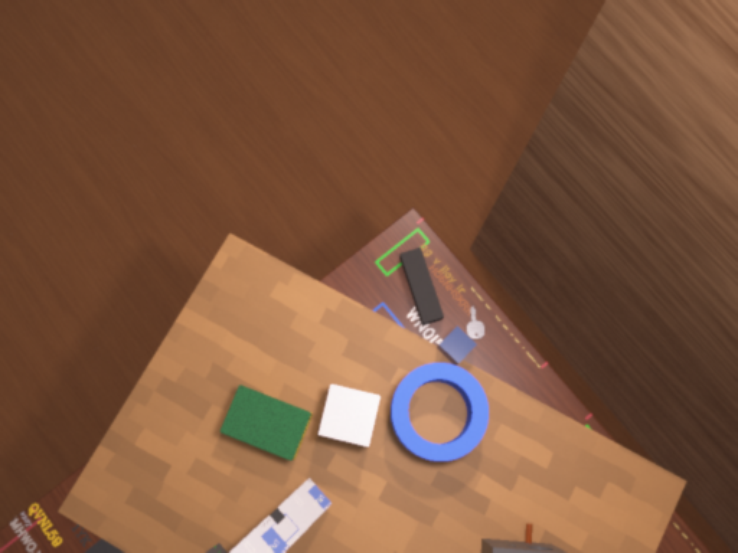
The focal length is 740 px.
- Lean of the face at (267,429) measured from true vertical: 90°
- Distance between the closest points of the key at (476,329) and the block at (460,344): 0.3 inches
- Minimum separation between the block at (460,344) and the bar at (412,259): 0.8 inches
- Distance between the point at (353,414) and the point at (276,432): 3.9 inches
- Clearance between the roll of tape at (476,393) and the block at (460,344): 0.2 inches
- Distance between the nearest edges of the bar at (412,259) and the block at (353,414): 4.2 inches
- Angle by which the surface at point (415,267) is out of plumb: 89°
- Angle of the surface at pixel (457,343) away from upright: 90°
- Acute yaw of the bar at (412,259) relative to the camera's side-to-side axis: 73°
